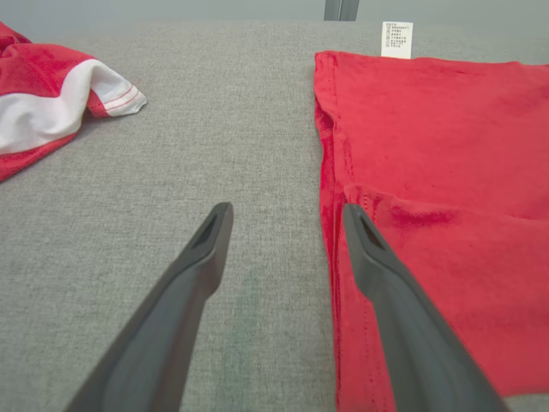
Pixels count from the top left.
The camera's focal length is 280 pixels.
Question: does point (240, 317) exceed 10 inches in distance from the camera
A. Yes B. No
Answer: B

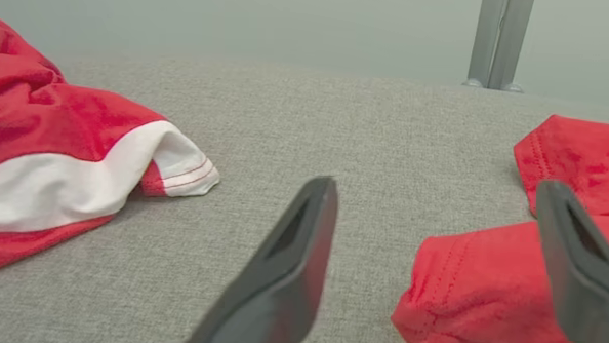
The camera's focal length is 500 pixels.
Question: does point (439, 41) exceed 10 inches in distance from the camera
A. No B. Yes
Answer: B

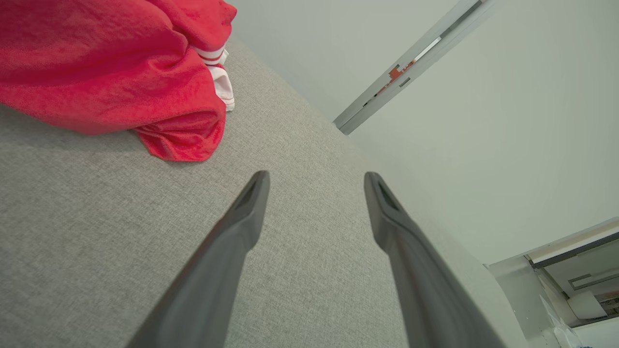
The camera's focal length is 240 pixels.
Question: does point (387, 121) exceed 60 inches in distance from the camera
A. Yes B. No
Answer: B

